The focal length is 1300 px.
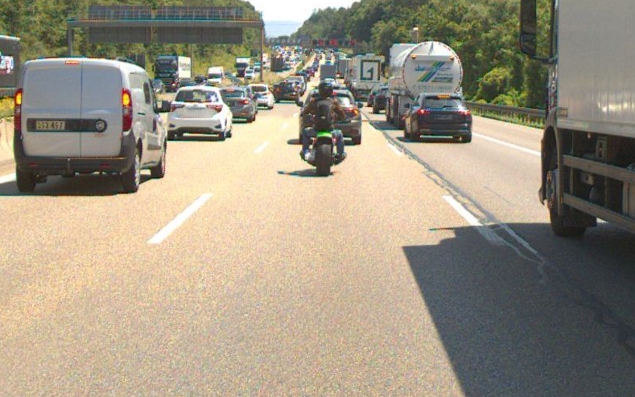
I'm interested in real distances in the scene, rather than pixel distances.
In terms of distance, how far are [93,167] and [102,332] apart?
31.2 ft

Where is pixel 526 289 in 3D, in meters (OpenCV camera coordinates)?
(1.63, 0.67, 10.15)

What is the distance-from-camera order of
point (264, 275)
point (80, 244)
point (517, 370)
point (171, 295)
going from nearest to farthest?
point (517, 370) → point (171, 295) → point (264, 275) → point (80, 244)

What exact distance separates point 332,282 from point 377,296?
775 millimetres

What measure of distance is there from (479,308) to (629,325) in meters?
1.13

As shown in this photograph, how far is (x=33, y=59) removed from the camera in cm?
1807

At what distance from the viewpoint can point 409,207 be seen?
1709 cm

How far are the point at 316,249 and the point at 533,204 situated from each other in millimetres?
5974

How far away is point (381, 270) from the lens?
11062 mm

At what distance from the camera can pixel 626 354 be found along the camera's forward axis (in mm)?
7739

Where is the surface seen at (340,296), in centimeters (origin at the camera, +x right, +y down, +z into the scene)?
(17, 70, 983)

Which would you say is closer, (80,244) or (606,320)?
(606,320)

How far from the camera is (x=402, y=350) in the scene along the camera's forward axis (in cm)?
777

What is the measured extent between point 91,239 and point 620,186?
17.6 ft

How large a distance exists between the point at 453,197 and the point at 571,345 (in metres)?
10.7

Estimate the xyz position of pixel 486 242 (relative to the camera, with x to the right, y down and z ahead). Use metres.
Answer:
(1.72, 0.42, 13.18)

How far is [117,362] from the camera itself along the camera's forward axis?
7343 mm

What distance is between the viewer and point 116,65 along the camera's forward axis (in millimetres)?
18150

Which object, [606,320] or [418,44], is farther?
[418,44]

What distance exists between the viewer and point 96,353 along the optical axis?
7647 mm

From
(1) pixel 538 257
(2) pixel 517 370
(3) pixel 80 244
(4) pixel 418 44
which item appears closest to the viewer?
(2) pixel 517 370

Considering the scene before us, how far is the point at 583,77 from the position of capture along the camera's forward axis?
1211cm

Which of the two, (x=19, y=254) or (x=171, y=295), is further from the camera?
(x=19, y=254)
